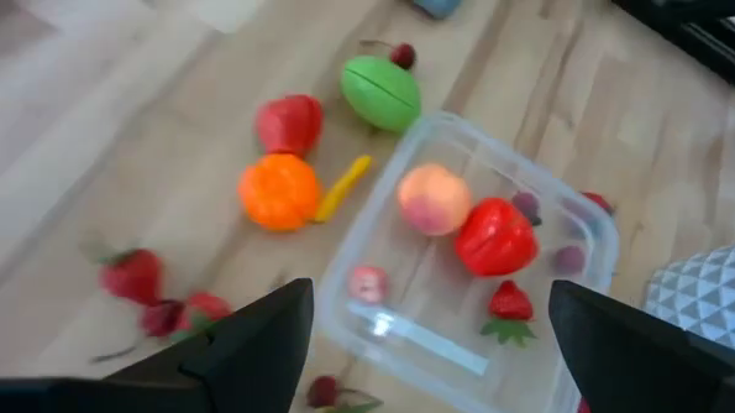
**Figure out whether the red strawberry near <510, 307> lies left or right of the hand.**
right

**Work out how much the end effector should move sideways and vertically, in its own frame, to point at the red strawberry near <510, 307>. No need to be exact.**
7 centimetres to the right, 10 centimetres down

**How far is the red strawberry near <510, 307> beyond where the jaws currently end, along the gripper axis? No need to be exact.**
16 centimetres

